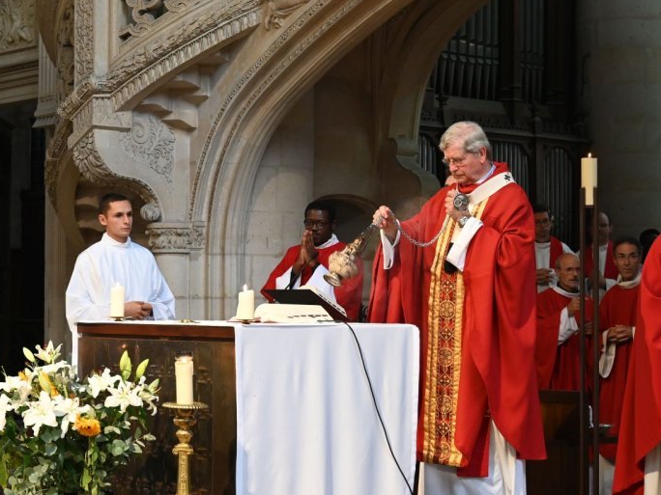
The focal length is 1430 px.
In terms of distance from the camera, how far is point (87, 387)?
187 inches

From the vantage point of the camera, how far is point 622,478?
20.4 ft

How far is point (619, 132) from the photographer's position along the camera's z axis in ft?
41.6

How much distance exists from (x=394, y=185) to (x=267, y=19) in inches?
72.4

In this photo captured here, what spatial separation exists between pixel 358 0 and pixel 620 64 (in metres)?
5.34

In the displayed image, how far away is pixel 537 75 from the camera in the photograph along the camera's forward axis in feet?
44.5

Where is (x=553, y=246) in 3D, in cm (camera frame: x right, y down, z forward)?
(144, -1, 933)

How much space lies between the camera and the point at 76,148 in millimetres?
8639

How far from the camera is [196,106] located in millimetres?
8872

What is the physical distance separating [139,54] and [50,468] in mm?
4179

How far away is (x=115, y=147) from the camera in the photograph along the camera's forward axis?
8.59 metres

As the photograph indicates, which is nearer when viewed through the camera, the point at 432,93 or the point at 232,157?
the point at 232,157

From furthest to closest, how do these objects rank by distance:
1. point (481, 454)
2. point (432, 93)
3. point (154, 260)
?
point (432, 93), point (154, 260), point (481, 454)

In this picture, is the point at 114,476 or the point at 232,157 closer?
the point at 114,476

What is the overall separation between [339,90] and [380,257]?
3765 millimetres

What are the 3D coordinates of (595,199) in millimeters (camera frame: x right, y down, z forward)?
(1202, -219, 6540)

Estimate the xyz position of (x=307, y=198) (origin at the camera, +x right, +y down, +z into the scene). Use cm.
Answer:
(-15, -32, 940)

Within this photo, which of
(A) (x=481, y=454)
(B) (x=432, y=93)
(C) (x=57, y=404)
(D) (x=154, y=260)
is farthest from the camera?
(B) (x=432, y=93)

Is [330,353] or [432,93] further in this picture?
[432,93]

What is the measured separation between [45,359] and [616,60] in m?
8.70

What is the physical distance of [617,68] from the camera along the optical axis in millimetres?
12679

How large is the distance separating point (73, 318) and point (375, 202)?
333cm

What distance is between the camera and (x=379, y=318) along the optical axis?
244 inches
